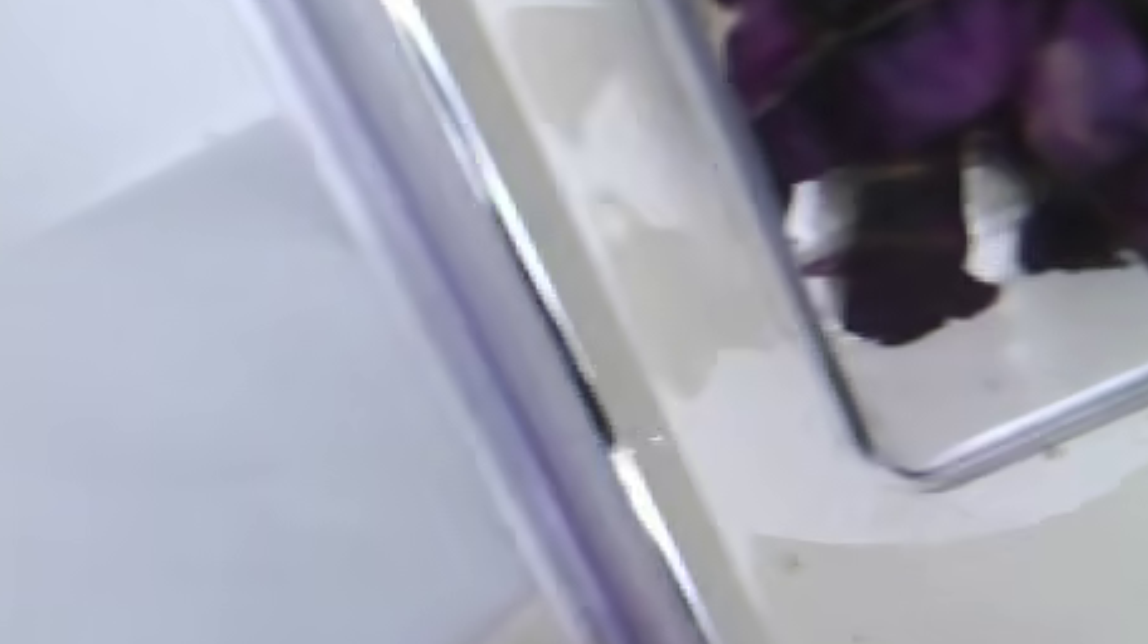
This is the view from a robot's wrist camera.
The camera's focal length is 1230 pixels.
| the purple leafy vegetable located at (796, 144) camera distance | 17.2 cm. |
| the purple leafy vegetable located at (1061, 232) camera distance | 18.8 cm. |
